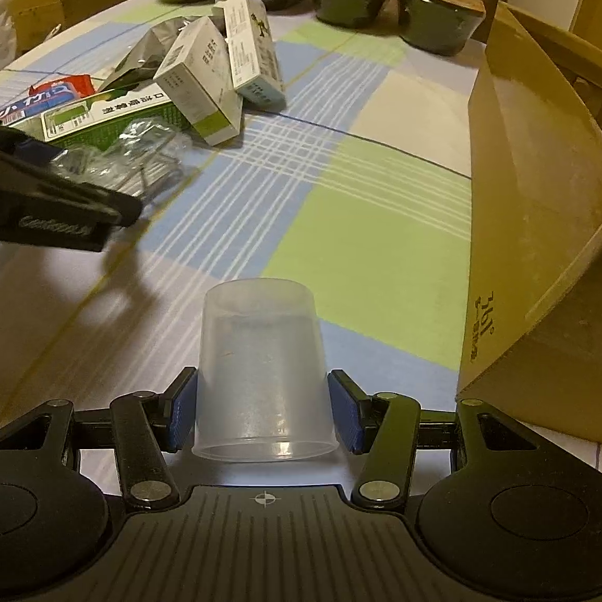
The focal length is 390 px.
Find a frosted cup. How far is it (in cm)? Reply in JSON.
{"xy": [264, 396], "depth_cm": 12.1}
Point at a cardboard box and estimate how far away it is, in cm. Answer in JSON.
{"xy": [255, 71], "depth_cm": 27.5}
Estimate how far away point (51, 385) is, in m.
0.17
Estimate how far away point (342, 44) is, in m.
0.42
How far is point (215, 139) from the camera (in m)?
0.27
